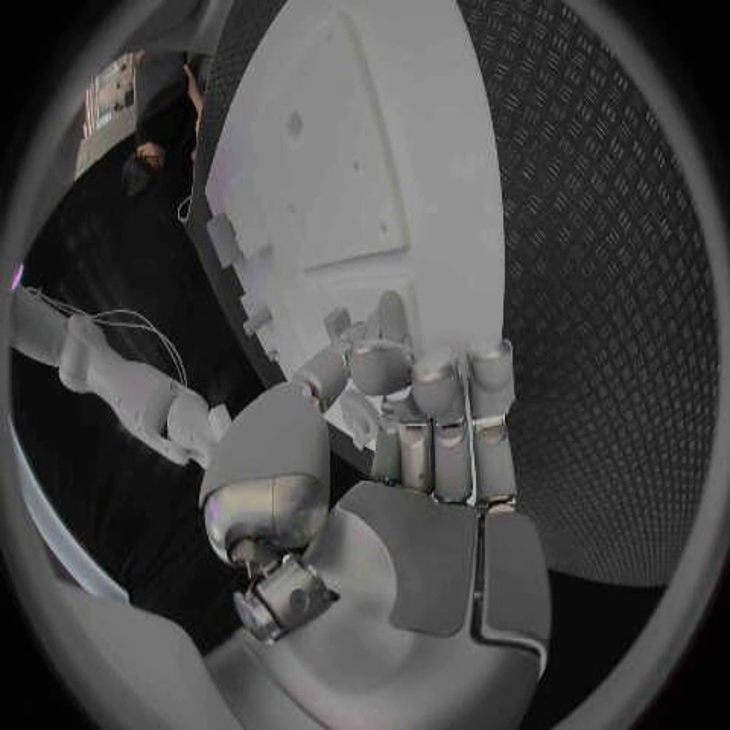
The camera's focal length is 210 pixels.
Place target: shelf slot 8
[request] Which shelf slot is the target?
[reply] The target is shelf slot 8.
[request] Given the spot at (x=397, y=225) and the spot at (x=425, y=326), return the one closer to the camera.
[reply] the spot at (x=397, y=225)
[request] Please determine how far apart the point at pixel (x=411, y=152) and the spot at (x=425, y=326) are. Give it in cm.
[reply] 8.3 cm
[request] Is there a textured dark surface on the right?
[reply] Yes, there is.
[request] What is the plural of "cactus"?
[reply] Cacti or cactuses.
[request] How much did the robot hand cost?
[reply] The photo can't show what the robot hand cost.
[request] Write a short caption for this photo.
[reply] A grey robotic hand reaches toward a large pale panel, seen through a fisheye lens.
